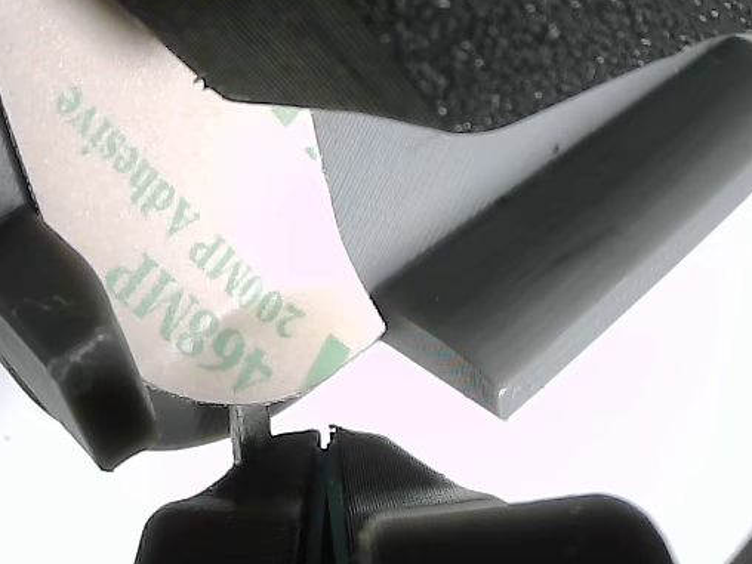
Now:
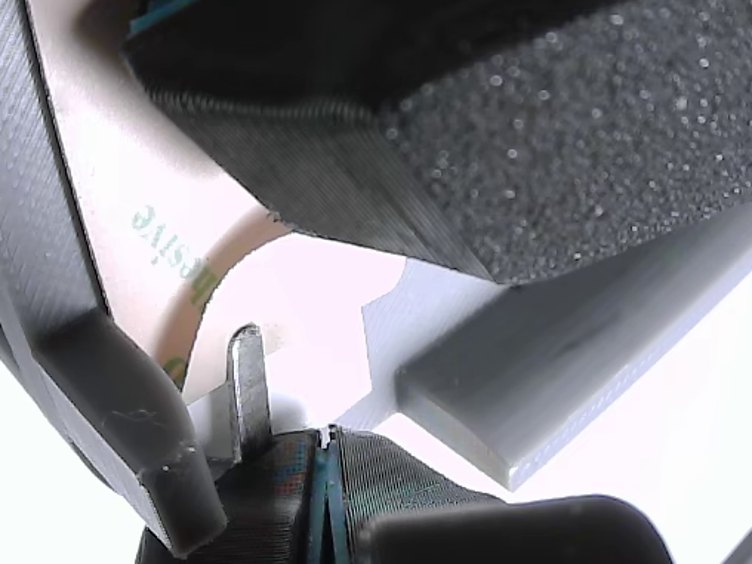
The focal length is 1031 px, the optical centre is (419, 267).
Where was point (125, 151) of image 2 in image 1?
[45, 26]
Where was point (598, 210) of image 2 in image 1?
[554, 32]
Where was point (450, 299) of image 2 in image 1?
[429, 211]
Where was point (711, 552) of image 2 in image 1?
[742, 524]
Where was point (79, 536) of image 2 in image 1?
[60, 505]
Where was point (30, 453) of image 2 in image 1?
[1, 413]
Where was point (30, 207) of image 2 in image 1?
out of view
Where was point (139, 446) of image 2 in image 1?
[51, 335]
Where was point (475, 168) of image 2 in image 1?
out of view
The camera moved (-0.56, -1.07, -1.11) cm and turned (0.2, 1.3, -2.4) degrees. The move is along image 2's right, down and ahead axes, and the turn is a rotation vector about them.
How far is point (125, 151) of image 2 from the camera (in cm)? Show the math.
Same point in image 1: (45, 26)
Lens distortion: too large to triangulate
Estimated depth: about 8.7 cm
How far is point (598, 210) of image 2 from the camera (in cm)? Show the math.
Same point in image 1: (554, 32)
Lens distortion: too large to triangulate
Estimated depth: about 7.7 cm
